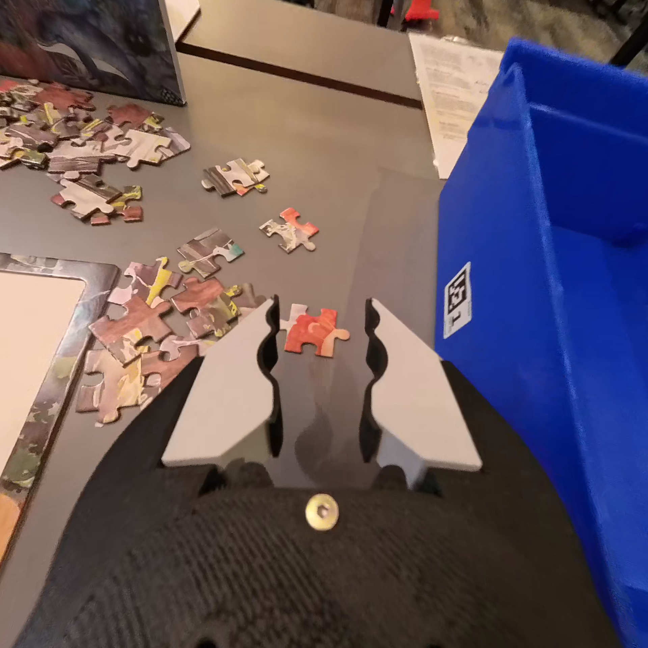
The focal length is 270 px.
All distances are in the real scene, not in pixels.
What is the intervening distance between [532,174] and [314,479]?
0.171 metres

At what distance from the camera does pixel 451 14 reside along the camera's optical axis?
2.188m

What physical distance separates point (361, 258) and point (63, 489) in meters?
0.216

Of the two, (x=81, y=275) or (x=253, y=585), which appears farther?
(x=81, y=275)

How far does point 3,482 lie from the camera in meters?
0.126

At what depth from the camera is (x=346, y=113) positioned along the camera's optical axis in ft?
0.923

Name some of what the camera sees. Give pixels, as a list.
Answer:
- blue bin (561, 245)

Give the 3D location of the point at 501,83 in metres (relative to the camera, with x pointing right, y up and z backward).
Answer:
(0.105, 0.141, -0.160)

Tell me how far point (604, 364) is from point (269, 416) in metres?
0.251

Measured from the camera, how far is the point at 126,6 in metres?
0.197

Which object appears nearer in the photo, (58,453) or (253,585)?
(253,585)

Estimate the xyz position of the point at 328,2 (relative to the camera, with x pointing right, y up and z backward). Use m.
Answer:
(0.036, 2.346, -1.982)

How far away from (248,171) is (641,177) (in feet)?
0.993

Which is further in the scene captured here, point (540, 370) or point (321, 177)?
point (321, 177)

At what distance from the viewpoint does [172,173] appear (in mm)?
216

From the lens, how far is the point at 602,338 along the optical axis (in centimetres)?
20.6

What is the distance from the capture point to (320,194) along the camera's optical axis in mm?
230

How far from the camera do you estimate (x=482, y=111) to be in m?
0.184
